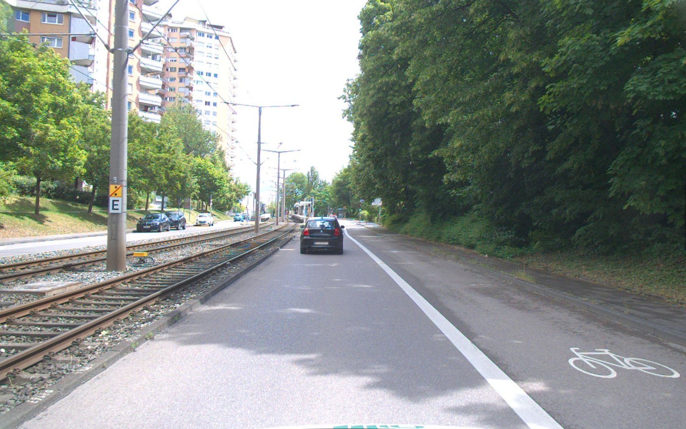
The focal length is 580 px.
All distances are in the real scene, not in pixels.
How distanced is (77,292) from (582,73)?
1038cm

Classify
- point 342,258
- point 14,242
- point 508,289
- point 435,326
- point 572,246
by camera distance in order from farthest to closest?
point 14,242
point 342,258
point 572,246
point 508,289
point 435,326

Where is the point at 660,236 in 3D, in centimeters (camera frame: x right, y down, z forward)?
(742, 57, 1373)

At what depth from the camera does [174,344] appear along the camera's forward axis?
263 inches

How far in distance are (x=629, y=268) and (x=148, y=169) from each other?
1599 inches

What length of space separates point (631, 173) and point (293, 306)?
7597 millimetres

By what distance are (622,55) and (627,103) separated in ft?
5.72

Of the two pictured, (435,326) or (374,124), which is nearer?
(435,326)

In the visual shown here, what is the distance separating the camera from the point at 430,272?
1588cm

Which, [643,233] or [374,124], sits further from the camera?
[374,124]

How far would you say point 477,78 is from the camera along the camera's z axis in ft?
60.3

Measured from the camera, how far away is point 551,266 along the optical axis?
1579cm

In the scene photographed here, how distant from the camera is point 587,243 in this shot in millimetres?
15156

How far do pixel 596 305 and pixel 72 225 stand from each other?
37.5m

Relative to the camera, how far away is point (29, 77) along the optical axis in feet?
103

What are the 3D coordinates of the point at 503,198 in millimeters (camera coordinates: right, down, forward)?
(5660, -419, 21008)

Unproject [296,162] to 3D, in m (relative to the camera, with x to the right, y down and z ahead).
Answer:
(-4.35, -3.90, 48.21)

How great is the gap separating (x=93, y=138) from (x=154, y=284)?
35379 mm

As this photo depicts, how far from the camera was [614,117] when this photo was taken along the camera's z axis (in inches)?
663

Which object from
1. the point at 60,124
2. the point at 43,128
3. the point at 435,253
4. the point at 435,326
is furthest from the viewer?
the point at 60,124

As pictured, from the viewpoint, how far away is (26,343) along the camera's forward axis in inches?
279

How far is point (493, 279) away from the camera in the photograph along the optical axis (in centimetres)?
1425

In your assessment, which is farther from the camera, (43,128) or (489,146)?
(43,128)
